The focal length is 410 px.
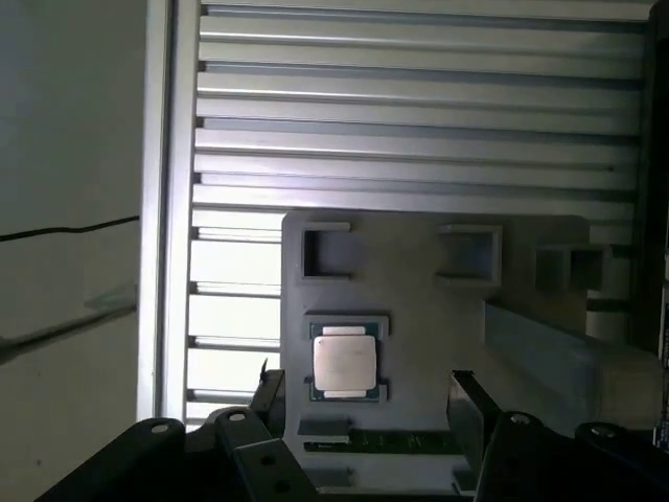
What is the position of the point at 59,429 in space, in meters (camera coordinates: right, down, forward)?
(-0.787, 0.493, 1.163)

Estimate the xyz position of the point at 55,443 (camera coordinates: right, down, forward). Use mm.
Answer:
(-798, 536, 1166)

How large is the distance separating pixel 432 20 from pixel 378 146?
3.81 inches

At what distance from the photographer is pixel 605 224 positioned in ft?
0.965

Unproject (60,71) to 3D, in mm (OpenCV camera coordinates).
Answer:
(-761, -509, 1129)

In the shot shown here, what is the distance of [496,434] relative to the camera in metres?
0.099

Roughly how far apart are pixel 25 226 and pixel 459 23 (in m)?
1.287

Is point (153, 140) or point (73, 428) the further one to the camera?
point (73, 428)

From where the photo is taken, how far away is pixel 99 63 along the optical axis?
112.7 cm

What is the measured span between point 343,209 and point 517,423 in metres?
0.210

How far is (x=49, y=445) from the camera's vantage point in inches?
45.93

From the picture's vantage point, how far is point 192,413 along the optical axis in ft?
0.996

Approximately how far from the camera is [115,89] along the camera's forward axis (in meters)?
1.130

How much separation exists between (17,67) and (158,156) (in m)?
1.211

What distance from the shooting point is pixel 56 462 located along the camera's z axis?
1.170 metres

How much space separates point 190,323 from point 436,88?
0.803ft

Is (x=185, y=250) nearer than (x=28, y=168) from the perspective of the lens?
Yes

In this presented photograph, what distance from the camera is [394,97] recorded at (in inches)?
11.53

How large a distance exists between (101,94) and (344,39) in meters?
1.103

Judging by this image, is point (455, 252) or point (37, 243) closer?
point (455, 252)

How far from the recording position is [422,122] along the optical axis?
0.962 feet
